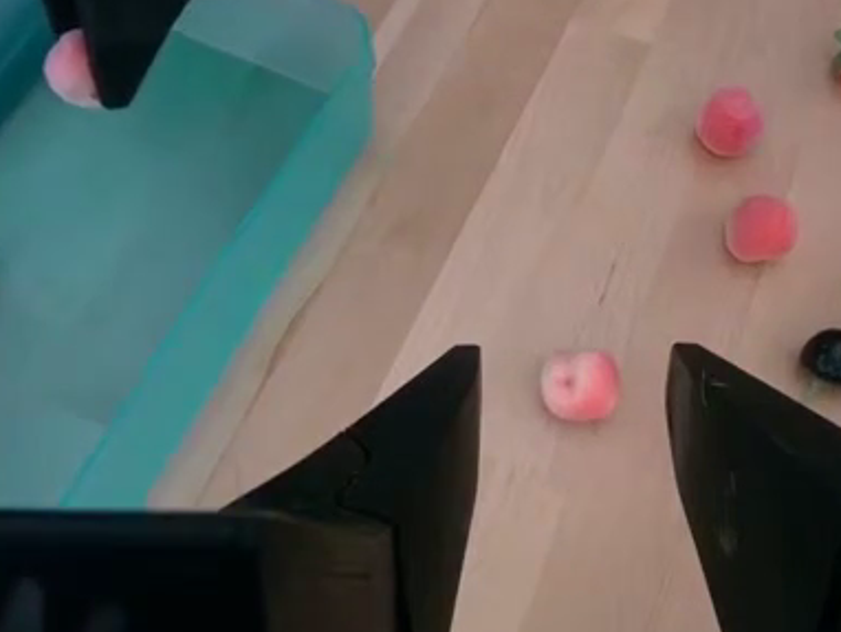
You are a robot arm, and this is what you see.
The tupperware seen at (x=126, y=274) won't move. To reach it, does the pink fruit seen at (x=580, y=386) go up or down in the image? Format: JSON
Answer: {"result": "up"}
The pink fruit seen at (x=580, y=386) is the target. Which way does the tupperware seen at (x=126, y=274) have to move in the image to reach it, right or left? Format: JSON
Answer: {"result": "right"}
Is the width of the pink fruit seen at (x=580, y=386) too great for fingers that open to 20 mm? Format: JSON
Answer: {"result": true}
